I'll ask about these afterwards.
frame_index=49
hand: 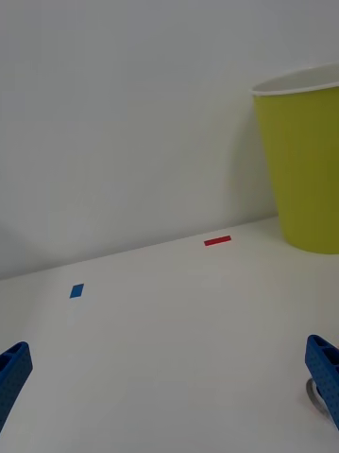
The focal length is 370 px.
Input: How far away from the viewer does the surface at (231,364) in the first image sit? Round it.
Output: 0.38 metres
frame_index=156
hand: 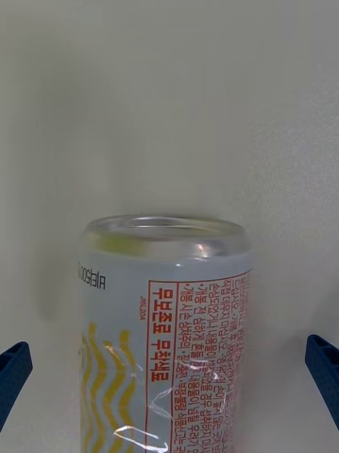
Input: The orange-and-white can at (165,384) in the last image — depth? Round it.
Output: 0.10 metres
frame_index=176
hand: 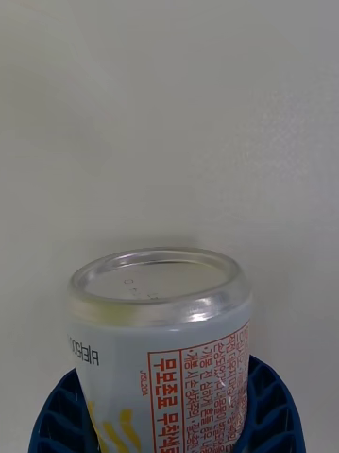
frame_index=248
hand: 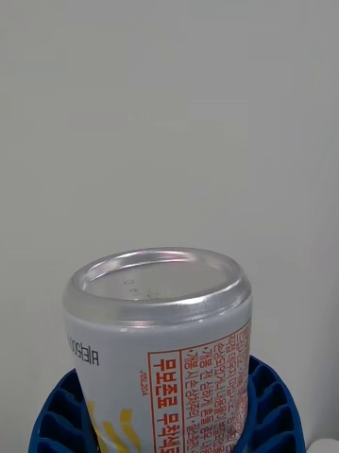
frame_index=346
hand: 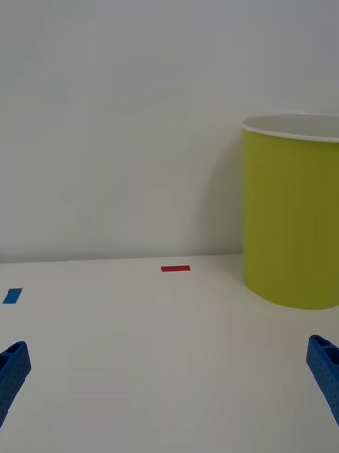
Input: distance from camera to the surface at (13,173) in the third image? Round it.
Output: 0.14 metres
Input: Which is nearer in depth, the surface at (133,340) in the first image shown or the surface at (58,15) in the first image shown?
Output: the surface at (133,340) in the first image shown
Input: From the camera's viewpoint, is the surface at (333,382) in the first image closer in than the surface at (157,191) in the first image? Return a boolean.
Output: true
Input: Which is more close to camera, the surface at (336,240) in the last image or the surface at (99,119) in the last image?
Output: the surface at (336,240) in the last image
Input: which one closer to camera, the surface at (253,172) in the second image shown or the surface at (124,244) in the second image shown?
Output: the surface at (124,244) in the second image shown
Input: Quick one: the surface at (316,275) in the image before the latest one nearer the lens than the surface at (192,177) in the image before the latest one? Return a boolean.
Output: false
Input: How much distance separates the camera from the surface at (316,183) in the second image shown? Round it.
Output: 0.13 metres
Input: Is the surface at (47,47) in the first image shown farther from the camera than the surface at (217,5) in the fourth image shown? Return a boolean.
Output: true
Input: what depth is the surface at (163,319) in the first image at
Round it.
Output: 0.48 metres
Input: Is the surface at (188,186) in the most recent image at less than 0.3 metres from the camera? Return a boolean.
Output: false
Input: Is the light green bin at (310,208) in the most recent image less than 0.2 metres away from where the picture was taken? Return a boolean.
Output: false
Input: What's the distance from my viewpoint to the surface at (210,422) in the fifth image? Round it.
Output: 0.33 metres
